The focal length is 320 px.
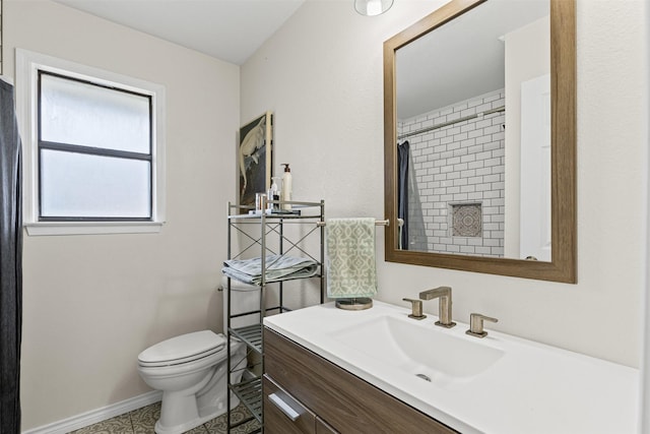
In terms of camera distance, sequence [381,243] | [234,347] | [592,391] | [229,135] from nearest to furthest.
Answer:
[592,391] → [381,243] → [234,347] → [229,135]

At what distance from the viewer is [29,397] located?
1.77 metres

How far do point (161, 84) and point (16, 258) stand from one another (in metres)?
1.40

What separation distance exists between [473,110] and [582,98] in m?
0.31

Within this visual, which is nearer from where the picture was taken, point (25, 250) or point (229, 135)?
point (25, 250)

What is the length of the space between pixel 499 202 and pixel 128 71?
237cm

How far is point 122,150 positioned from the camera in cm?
217

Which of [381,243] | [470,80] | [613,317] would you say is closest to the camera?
[613,317]

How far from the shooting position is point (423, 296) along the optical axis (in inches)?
38.4

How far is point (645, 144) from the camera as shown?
27 cm

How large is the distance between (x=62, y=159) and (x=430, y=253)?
2223mm

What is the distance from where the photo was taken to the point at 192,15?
6.47 feet

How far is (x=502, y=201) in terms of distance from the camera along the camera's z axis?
3.36 feet

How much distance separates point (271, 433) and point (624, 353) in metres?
1.11

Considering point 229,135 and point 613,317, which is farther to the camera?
point 229,135

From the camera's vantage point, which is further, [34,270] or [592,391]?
[34,270]

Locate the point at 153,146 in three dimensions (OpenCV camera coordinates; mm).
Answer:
(-1207, -494, 2234)

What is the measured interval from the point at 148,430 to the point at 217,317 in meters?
0.80

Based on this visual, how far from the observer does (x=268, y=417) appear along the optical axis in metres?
1.18

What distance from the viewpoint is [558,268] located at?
2.86 feet

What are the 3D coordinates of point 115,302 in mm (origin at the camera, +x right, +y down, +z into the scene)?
(-1357, 552, 2051)

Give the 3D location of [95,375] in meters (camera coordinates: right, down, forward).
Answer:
(-1.43, 0.99, 1.98)

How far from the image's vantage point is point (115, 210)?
7.01ft
